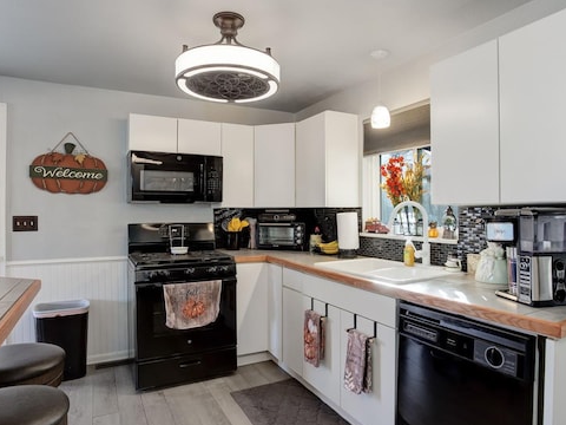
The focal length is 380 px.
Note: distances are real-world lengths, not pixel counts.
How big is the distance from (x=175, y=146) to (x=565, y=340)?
2894 mm

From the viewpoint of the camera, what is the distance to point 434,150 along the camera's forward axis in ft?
6.95

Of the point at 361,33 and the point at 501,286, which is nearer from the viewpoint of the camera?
the point at 501,286

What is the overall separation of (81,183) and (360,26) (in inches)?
99.0

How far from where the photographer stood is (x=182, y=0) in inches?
76.0

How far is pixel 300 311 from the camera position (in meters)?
2.72

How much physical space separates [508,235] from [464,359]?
561 millimetres

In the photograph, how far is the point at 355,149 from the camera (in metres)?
3.21

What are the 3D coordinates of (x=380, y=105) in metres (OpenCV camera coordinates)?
(0.66, -0.73, 2.59)

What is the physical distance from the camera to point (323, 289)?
245 centimetres

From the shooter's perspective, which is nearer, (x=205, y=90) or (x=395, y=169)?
(x=205, y=90)

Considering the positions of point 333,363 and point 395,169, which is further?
point 395,169

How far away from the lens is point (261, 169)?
140 inches

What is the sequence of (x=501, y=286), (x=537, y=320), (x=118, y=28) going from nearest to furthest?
(x=537, y=320) < (x=501, y=286) < (x=118, y=28)

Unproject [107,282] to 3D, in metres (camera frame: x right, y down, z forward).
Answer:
(-1.51, 0.60, 3.32)

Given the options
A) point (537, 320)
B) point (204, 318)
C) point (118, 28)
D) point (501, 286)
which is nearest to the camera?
point (537, 320)

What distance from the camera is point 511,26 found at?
2082 millimetres

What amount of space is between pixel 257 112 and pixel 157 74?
1.23 metres

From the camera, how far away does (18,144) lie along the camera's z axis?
3.08 m

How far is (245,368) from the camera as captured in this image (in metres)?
3.12

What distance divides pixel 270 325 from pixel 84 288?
160cm

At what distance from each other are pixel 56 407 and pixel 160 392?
1743mm

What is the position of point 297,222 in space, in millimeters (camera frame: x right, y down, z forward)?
(138, 93, 3575)
